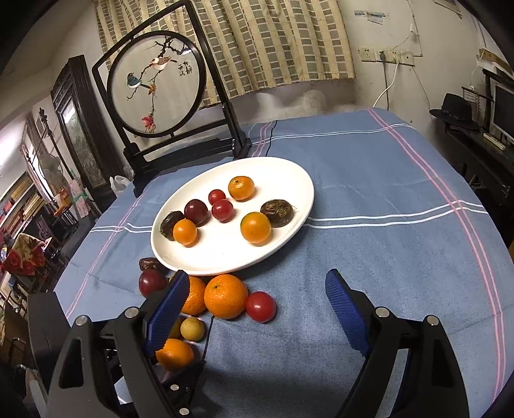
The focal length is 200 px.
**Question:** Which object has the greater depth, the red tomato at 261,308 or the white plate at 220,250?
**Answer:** The white plate

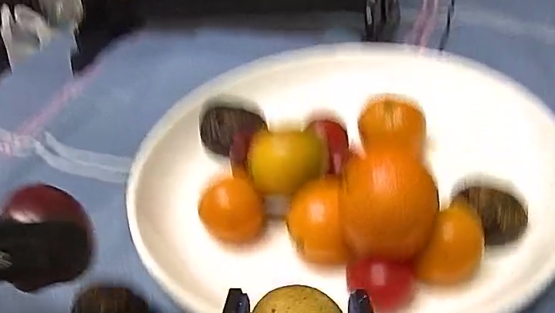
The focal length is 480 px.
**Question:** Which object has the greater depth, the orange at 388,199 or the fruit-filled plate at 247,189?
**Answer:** The fruit-filled plate

